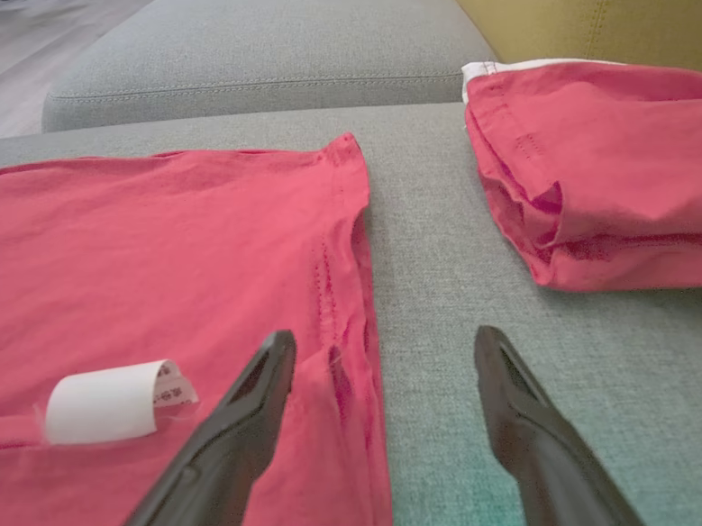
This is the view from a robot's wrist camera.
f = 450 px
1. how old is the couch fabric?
can't tell from the photo
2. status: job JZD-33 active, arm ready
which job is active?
JZD-33
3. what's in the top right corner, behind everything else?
a yellow cushion or backrest
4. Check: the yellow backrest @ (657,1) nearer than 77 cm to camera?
yep
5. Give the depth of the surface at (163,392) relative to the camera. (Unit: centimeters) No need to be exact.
around 12 cm
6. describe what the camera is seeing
Two gripper fingers over a grey upholstered seat, with a red garment laid out on the left and another folded red cloth on the right.
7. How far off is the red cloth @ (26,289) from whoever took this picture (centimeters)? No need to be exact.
around 17 cm
